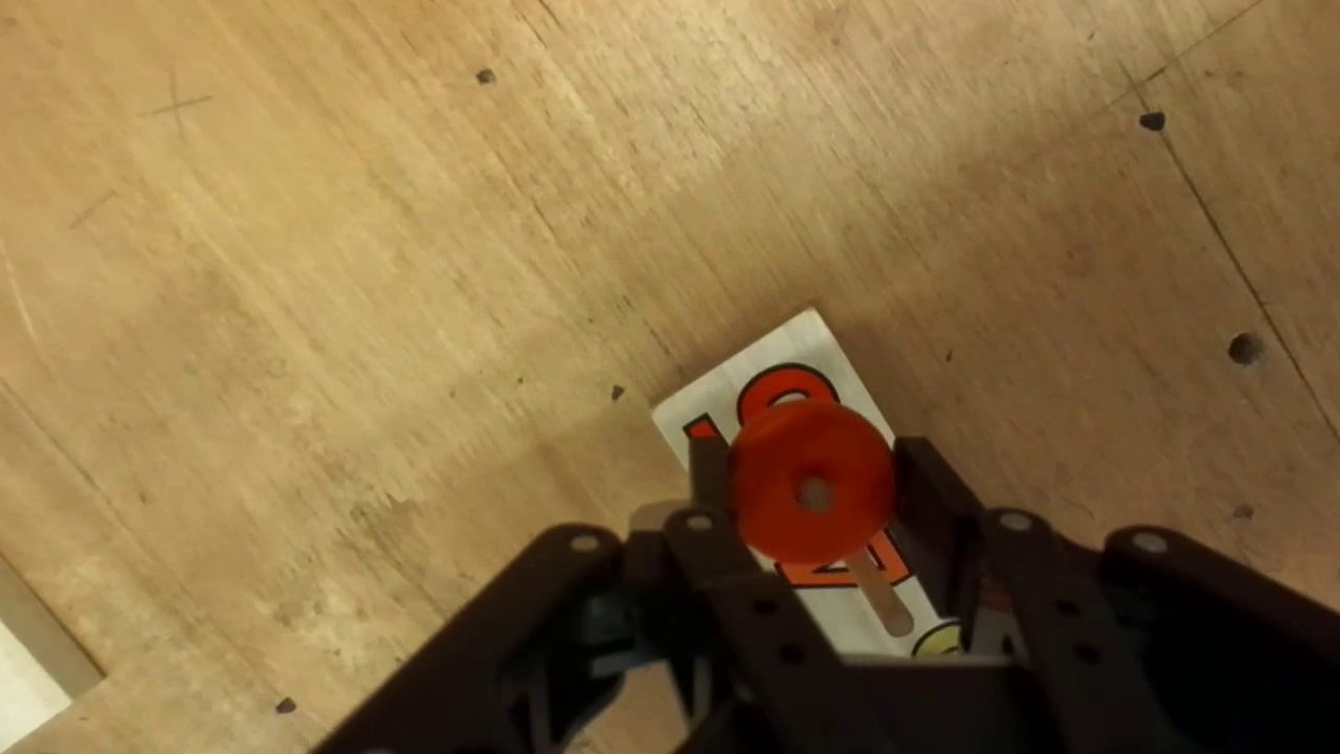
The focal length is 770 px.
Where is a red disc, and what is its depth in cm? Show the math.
Position in the image: (811, 459)
Endpoints: (808, 400), (817, 564)
Size in the image = sqrt((817 - 808)^2 + (564 - 400)^2) = 164 px
Physical size: about 3.5 cm
Depth = focal length * physical size / size in the image = 770 * 3.5 / 164 = 16.4 cm
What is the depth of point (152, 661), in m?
0.24
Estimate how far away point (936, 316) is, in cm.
21.6
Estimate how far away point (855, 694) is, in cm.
7.9
